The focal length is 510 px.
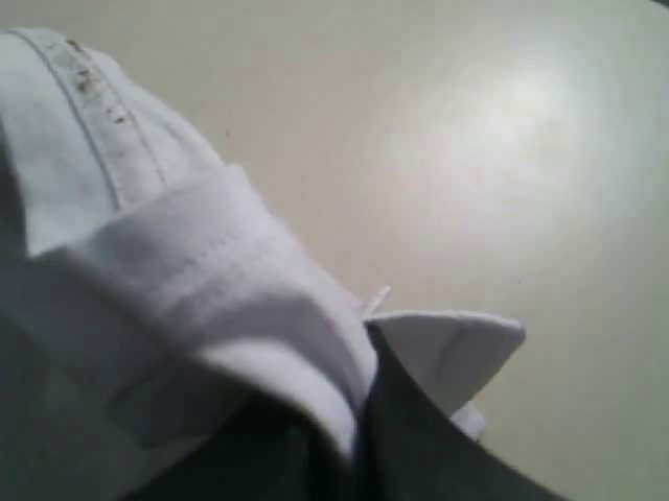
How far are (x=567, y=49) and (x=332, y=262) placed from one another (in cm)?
34.0

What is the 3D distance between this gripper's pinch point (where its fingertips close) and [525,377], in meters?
0.200

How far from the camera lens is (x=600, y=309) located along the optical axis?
0.319 metres

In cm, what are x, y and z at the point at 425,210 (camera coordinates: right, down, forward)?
(6.1, -1.1, 33.8)

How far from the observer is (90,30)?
38.0 cm

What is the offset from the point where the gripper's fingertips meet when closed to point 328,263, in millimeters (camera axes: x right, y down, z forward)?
(-4, -11, 182)

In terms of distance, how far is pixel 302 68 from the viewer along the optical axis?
0.392 m

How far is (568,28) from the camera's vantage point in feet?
1.660

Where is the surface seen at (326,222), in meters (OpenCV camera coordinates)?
(-0.004, -0.003, 0.315)

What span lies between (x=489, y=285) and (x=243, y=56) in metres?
0.242

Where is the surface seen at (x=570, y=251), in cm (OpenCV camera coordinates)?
(15.7, 1.6, 34.2)

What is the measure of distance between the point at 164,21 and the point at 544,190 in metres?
0.312

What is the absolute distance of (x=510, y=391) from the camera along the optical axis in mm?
277

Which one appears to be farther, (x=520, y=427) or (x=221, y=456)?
(x=520, y=427)

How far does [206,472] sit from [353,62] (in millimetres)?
384

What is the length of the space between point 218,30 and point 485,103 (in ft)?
0.716

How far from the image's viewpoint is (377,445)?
72mm

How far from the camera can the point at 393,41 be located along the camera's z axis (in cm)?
43.9

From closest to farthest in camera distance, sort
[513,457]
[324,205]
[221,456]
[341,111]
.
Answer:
[221,456]
[513,457]
[324,205]
[341,111]

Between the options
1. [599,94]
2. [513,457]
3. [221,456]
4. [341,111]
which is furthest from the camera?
[599,94]

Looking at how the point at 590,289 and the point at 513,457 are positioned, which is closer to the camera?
the point at 513,457

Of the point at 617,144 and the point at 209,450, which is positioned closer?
the point at 209,450

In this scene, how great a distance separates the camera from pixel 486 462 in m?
0.068

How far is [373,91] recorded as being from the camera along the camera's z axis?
1.303 feet

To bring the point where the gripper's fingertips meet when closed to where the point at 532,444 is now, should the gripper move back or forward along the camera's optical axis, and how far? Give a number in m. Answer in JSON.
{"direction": "forward", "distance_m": 0.143}

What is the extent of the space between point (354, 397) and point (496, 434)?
0.206 metres

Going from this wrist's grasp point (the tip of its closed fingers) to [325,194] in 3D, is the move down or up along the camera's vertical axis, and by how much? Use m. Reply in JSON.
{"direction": "up", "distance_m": 0.053}
